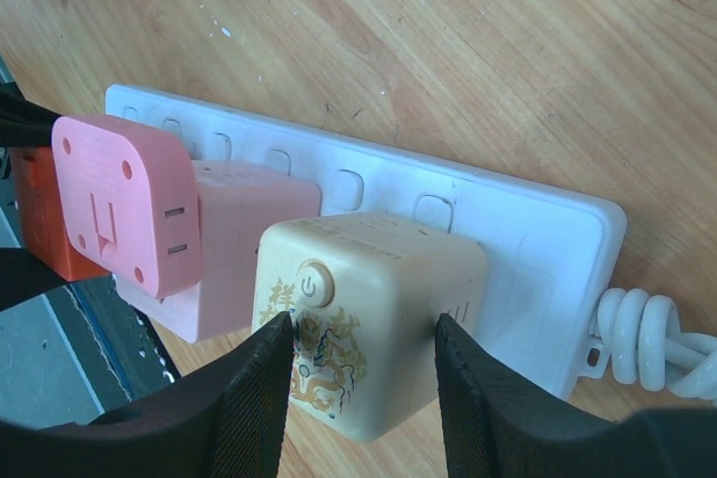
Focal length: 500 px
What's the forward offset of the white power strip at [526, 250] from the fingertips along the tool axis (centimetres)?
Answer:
Around 2.7 cm forward.
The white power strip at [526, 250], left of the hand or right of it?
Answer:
Right, I think.
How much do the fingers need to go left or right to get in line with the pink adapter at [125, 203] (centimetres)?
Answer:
It comes to 7.7 cm to the left.
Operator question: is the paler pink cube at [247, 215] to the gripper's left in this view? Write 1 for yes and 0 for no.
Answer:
1
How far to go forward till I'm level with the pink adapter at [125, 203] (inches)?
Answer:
Close to 1.3 in.
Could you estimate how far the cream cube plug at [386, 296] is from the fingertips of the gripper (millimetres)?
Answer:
approx 24 mm
